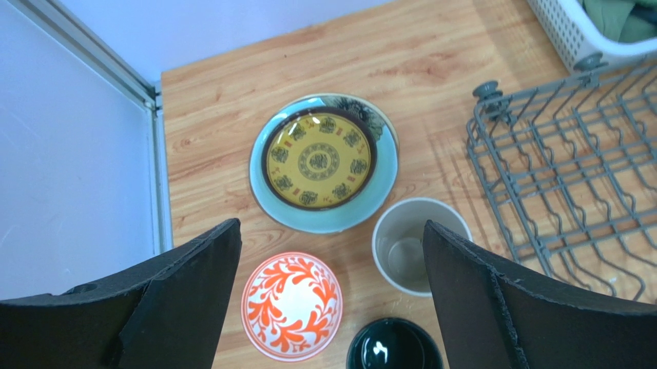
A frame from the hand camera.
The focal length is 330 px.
- Next, the distance between the surface at (90, 285) and the surface at (477, 158). Measure in centimetres. Digits only.
= 44.7
- What's the distance to the surface at (368, 24) from the camera position? Measure in centimetres. Digits only.
= 54.3
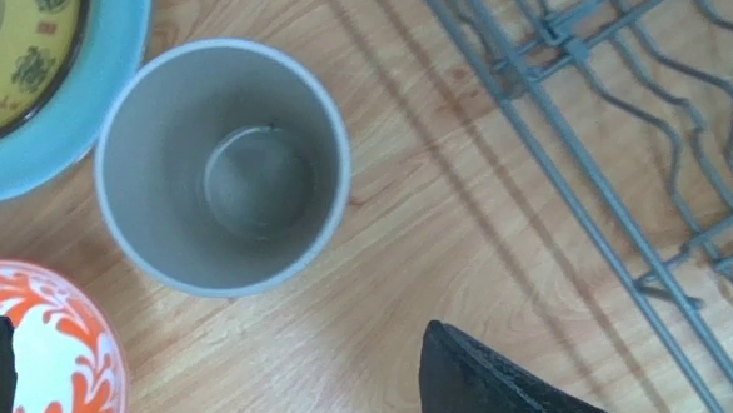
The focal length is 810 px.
- Next, the distance between the surface at (308, 163) and the surface at (596, 312). Measure in centimetres. Digits only.
= 15.2
- What's the distance to the surface at (213, 244) from the camera position? Measure in centimetres. Digits only.
= 35.6
